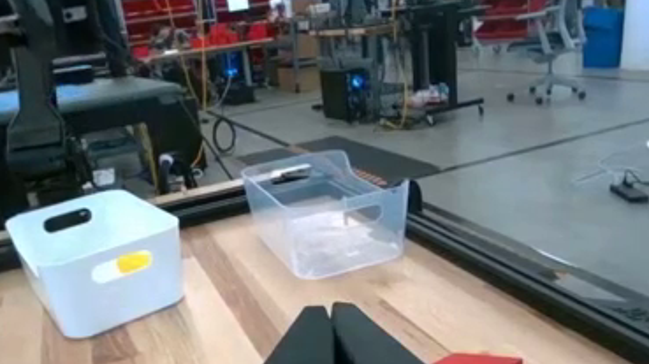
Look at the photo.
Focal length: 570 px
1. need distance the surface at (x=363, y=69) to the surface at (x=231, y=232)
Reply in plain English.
Close to 4.40 metres.
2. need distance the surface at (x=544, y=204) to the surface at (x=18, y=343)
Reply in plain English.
Close to 2.88 metres.
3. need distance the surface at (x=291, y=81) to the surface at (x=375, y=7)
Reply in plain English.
Close to 1.02 metres.
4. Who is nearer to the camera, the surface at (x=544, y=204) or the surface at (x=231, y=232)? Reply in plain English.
The surface at (x=231, y=232) sits closer.
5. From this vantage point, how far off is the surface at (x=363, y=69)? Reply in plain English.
Maybe 5.00 metres.
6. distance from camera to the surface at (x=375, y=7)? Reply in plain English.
About 4.93 metres.
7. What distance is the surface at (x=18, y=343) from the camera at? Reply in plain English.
The camera is 0.50 metres from the surface at (x=18, y=343).
